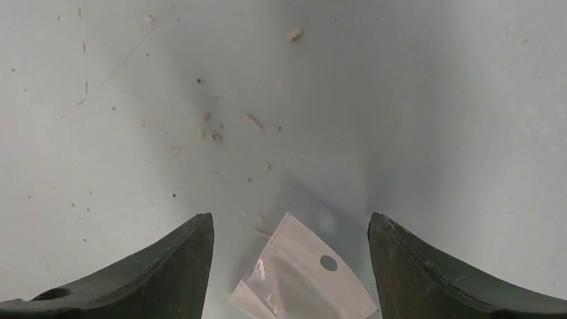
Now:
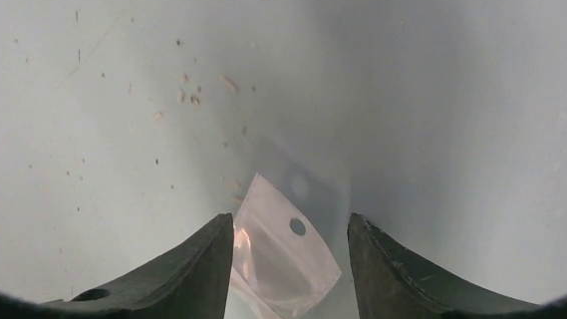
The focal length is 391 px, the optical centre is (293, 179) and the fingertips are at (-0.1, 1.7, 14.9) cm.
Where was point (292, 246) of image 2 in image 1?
[322, 280]
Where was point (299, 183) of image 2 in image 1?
[325, 219]
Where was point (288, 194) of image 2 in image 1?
[316, 230]
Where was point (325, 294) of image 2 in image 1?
out of view
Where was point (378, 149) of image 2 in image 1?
[407, 188]
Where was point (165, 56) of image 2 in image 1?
[184, 93]
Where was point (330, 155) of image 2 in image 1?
[358, 193]
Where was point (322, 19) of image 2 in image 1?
[352, 65]
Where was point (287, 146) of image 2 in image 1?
[314, 183]
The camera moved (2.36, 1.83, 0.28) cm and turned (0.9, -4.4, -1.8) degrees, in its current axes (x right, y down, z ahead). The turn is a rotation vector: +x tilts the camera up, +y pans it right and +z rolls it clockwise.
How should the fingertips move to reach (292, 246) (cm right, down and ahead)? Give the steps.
Same point in image 1: (322, 280)
Lens distortion: small
Corrected for the turn = (322, 280) rotated by (-0.9, 4.4, 1.8) degrees = (349, 289)
Shift in x = 349 - 292 = 57 px
Pixels from centre = 349 - 293 = 56 px
Depth = (focal length * move right - pixels from centre * move ahead) / shift = (391 * 2.36 - 56 * 0.28) / 57 = (922.76 - 15.68) / 57 = 907.08 / 57 = 15.9 cm
Right of the camera = (x - centre x) * depth / focal length = (292 - 293) * 15.9 / 391 = 0.0 cm
Down from the camera = (y - centre y) * depth / focal length = (246 - 179) * 15.9 / 391 = 2.7 cm
From the fingertips = (right, down, depth) - fingertips = (0.0, 2.7, 15.9) - (-0.1, 1.7, 14.9) = (0.1, 1.0, 1.0) cm
Between the fingers? maybe
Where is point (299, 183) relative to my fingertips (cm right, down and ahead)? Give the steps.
Same point in image 1: (325, 219)
Lens distortion: small
Corrected for the turn = (325, 219) rotated by (-0.9, 4.4, 1.8) degrees = (354, 227)
Shift in x = 354 - 299 = 55 px
Pixels from centre = 354 - 293 = 61 px
Depth = (focal length * move right - pixels from centre * move ahead) / shift = (391 * 2.36 - 61 * 0.28) / 55 = (922.76 - 17.08) / 55 = 905.68 / 55 = 16.5 cm
Right of the camera = (x - centre x) * depth / focal length = (299 - 293) * 16.5 / 391 = 0.3 cm
Down from the camera = (y - centre y) * depth / focal length = (183 - 179) * 16.5 / 391 = 0.2 cm
From the fingertips = (right, down, depth) - fingertips = (0.3, 0.2, 16.5) - (-0.1, 1.7, 14.9) = (0.4, -1.5, 1.6) cm
Between the fingers? no
